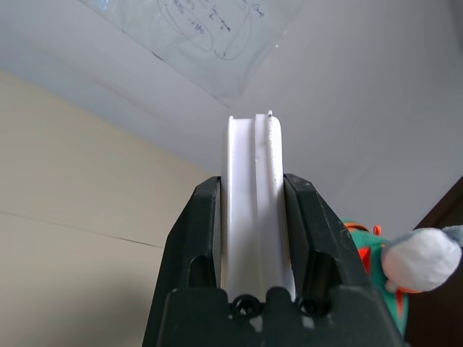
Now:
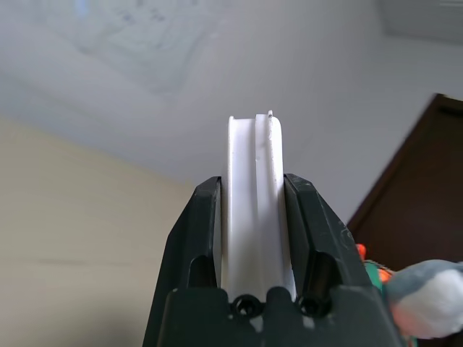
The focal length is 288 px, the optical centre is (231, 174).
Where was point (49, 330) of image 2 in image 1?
[120, 298]
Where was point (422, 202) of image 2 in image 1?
out of view
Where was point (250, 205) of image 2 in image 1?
moved
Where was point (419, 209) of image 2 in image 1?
out of view
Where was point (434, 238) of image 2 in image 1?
out of view
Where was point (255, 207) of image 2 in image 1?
moved
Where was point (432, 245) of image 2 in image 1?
out of view
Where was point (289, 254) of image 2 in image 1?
on the gripper
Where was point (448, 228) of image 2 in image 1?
out of view
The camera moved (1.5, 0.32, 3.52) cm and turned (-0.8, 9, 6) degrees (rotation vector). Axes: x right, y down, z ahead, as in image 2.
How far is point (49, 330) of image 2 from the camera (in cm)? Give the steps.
Match in image 1: (120, 298)
Lens distortion: small
Without the rotation = (120, 298) rotated by (0.8, -9, -6) degrees = (80, 316)
Shift in x = 80 − 49 = 31 px
Pixels from centre = 80 − 231 = -151 px
Depth = (focal length × move right − pixels from centre × move ahead) ÷ shift = (288 × 1.5 − (-151) × 3.52) ÷ 31 = (432 − (-531.52)) ÷ 31 = 963.52 ÷ 31 = 31.1 cm
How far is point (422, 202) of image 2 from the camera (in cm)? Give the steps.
Match in image 1: out of view, so can't triangulate
Depth ≈ 202.7 cm
